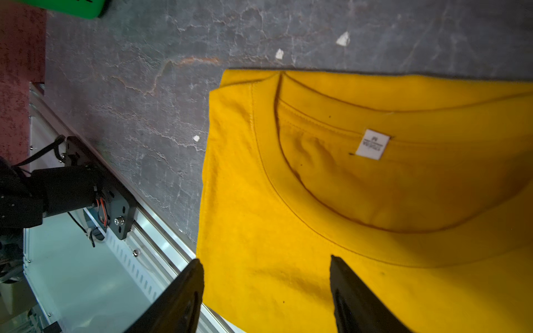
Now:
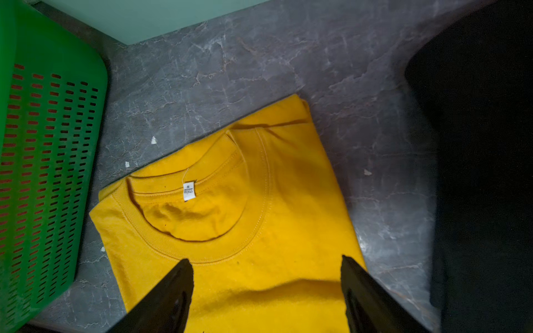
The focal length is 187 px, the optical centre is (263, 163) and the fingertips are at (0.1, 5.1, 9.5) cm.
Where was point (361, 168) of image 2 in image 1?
out of view
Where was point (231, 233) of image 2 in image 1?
[400, 237]
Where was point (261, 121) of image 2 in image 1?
out of view
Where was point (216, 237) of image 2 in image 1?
[365, 224]
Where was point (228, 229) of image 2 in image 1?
[398, 229]
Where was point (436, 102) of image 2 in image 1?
out of view
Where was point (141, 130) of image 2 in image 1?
[332, 13]
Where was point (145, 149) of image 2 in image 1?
[321, 46]
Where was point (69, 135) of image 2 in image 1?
out of view
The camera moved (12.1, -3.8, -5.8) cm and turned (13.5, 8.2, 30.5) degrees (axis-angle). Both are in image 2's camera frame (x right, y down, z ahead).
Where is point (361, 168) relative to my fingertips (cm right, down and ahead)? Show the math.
Match in image 1: out of view, so can't triangulate
Depth by eye ≈ 15.8 cm
Right of the camera = (x - centre x) × depth / focal length = (361 - 263) × 15.8 / 187 = 8.3 cm
Down from the camera = (y - centre y) × depth / focal length = (168 - 163) × 15.8 / 187 = 0.4 cm
Offset = (right, down, depth) - fingertips = (8.3, 0.4, 15.8) - (0.1, 5.1, 9.5) = (8.2, -4.7, 6.3) cm
Would the fingertips close on that exact spot? no
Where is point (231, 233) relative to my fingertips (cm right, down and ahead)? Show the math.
Match in image 1: (400, 237)
Lens distortion: small
Corrected for the turn = (400, 237) rotated by (-13.5, -8.2, -30.5) degrees = (400, 205)
Shift in x = 400 - 231 = 169 px
Pixels from centre = 400 - 263 = 137 px
Depth = (focal length × move right - pixels from centre × move ahead) / shift = (187 × 12.1 - 137 × (-5.8)) / 169 = (2262.7 - (-794.6)) / 169 = 3057.3 / 169 = 18.1 cm
Right of the camera ≈ -3.1 cm
Down from the camera ≈ 6.3 cm
Offset = (right, down, depth) - fingertips = (-3.1, 6.3, 18.1) - (0.1, 5.1, 9.5) = (-3.2, 1.2, 8.6) cm
Would the fingertips close on that exact spot? no
